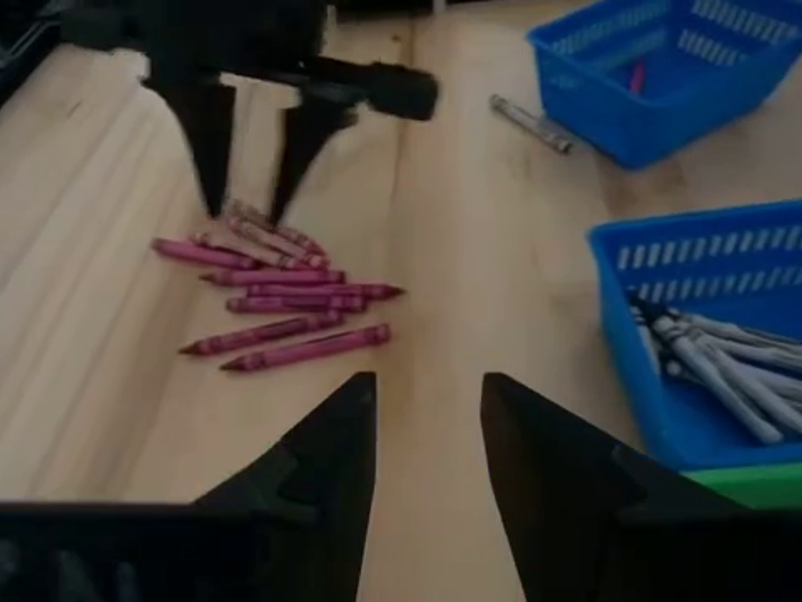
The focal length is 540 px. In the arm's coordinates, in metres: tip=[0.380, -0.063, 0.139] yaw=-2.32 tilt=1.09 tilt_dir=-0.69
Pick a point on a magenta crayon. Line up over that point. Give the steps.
Magenta crayon: at (375, 335)
Where the gripper would land: (451, 591)
Error right in the picture ≈ -0.029 m
Error up in the picture ≈ 0.122 m
Picture right, in the arm's axes = (cos(yaw), sin(yaw)) = (cos(-2.32), sin(-2.32)) = (-0.681, -0.732)
Picture up, in the arm's axes = (-sin(yaw), cos(yaw)) = (0.732, -0.681)
Move = error right × picture right + error up × picture up = -0.029 × (-0.681, -0.732) + 0.122 × (0.732, -0.681) = (0.109, -0.062) m
Goal = tip + move = (0.380, -0.063) + (0.109, -0.062) = (0.489, -0.125) m
Length of the move = √(0.109² + (-0.062)²) = 0.125 m
Lined up before the move (within 0.02 m)? 0.125 ≥ 0.02, so no
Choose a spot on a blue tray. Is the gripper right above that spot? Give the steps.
Blue tray: at (794, 268)
Where the gripper would land: (451, 591)
Error right in the picture ≈ 0.177 m
Error up in the picture ≈ 0.128 m
Picture right, in the arm's axes = (cos(yaw), sin(yaw)) = (cos(-2.32), sin(-2.32)) = (-0.681, -0.732)
Picture up, in the arm's axes = (-sin(yaw), cos(yaw)) = (0.732, -0.681)
Move = error right × picture right + error up × picture up = 0.177 × (-0.681, -0.732) + 0.128 × (0.732, -0.681) = (-0.027, -0.217) m
Goal = tip + move = (0.380, -0.063) + (-0.027, -0.217) = (0.353, -0.280) m
Length of the move = √((-0.027)² + (-0.217)²) = 0.219 m
Lined up (within 0.02 m)? 0.219 ≥ 0.02, so no
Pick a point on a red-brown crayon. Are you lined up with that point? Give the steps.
Red-brown crayon: at (234, 276)
Where the gripper would land: (451, 591)
Error right in the picture ≈ -0.114 m
Error up in the picture ≈ 0.171 m
Picture right, in the arm's axes = (cos(yaw), sin(yaw)) = (cos(-2.32), sin(-2.32)) = (-0.681, -0.732)
Picture up, in the arm's axes = (-sin(yaw), cos(yaw)) = (0.732, -0.681)
Move = error right × picture right + error up × picture up = -0.114 × (-0.681, -0.732) + 0.171 × (0.732, -0.681) = (0.203, -0.033) m
Goal = tip + move = (0.380, -0.063) + (0.203, -0.033) = (0.583, -0.096) m
Length of the move = √(0.203² + (-0.033)²) = 0.206 m
Lined up (within 0.02 m)? 0.206 ≥ 0.02, so no
